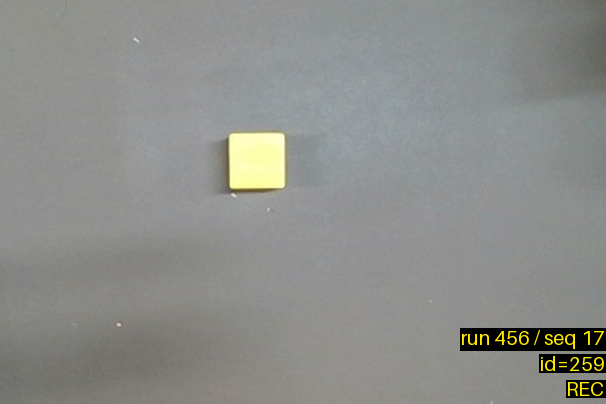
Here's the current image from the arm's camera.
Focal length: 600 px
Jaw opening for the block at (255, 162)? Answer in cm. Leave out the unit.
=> 5
